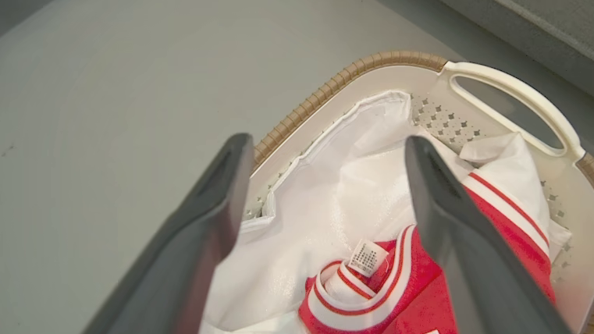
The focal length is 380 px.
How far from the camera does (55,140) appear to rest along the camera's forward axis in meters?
0.400

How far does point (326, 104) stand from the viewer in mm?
291

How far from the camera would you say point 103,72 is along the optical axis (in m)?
0.427

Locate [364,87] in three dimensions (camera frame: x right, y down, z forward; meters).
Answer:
(0.054, -0.062, 0.297)

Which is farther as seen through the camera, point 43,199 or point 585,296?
point 43,199

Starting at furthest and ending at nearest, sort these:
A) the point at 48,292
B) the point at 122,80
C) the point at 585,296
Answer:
the point at 122,80
the point at 48,292
the point at 585,296

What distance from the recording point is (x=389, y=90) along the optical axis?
0.296 meters

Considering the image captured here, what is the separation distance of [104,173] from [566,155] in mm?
397

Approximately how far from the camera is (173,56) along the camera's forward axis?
433 millimetres

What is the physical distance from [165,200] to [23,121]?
183mm

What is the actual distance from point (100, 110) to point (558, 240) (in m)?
0.434

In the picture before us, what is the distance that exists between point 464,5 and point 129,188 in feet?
1.263

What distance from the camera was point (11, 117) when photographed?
41.0cm

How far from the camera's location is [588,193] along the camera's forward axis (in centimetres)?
23.6

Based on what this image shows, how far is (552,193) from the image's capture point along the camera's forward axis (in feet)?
0.865

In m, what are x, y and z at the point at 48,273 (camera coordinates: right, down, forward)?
(-0.225, 0.097, 0.355)

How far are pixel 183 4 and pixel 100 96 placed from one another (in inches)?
5.76

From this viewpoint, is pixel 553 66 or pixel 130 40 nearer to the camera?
pixel 553 66

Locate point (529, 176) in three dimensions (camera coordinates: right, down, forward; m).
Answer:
(0.156, 0.007, 0.247)

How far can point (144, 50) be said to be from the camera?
43.7 centimetres

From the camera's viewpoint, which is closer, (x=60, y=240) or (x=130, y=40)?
(x=60, y=240)

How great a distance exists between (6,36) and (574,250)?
604mm

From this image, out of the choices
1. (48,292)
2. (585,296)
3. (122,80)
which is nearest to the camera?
(585,296)
